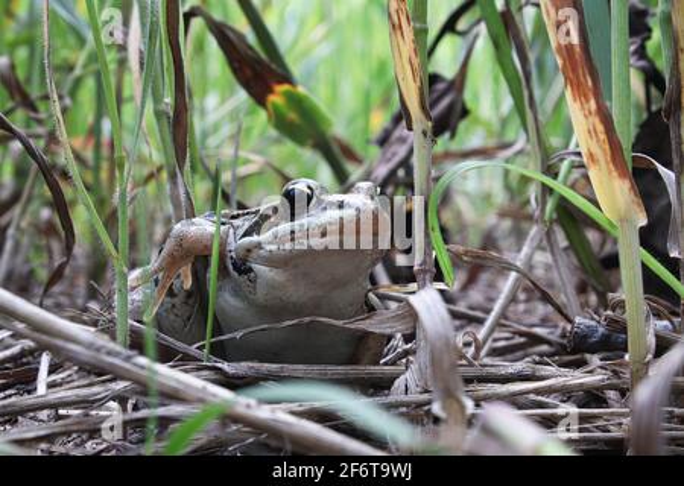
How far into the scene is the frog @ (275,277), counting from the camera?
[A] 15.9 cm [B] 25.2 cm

[B]

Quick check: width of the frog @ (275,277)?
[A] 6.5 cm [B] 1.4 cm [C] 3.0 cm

[C]

